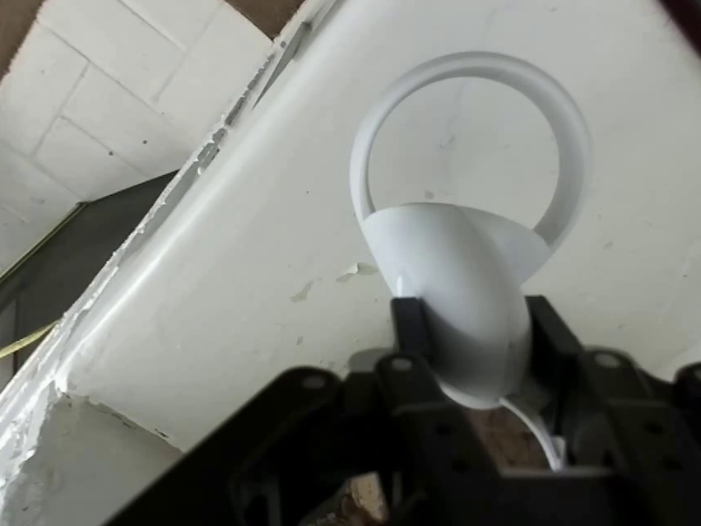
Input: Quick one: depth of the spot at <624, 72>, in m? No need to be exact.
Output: ~0.28 m
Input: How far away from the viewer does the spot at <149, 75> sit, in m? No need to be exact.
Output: ~1.48 m
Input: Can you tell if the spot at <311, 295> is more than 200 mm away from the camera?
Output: yes
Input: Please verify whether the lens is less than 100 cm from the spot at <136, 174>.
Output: no
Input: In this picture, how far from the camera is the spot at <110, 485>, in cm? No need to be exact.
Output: ~34 cm
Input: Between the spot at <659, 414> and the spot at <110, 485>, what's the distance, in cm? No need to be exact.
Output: ~31 cm
